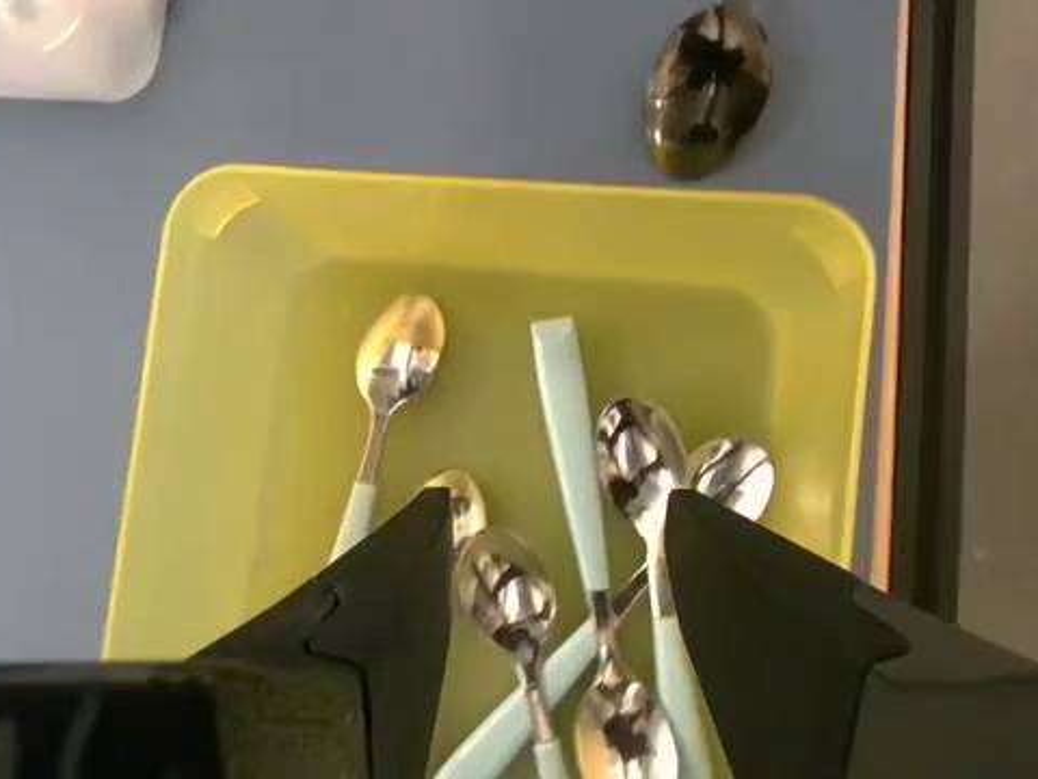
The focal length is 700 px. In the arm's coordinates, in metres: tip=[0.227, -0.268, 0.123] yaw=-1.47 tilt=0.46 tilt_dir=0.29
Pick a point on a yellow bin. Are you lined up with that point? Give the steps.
Yellow bin: pixel (236, 436)
Where the gripper would land: (566, 493)
Error right in the picture ~ -0.110 m
Error up in the picture ~ 0.019 m
Picture right, in the arm's axes = (cos(yaw), sin(yaw)) = (cos(-1.47), sin(-1.47)) = (0.101, -0.995)
Picture up, in the arm's axes = (-sin(yaw), cos(yaw)) = (0.995, 0.101)
Move = error right * picture right + error up * picture up = -0.110 * (0.101, -0.995) + 0.019 * (0.995, 0.101) = (0.008, 0.111) m
Target = tip + move = (0.227, -0.268) + (0.008, 0.111) = (0.235, -0.157) m
Distance to move = sqrt(0.008**2 + 0.111**2) = 0.111 m
Lined up (within 0.02 m)? 0.111 >= 0.02, so no
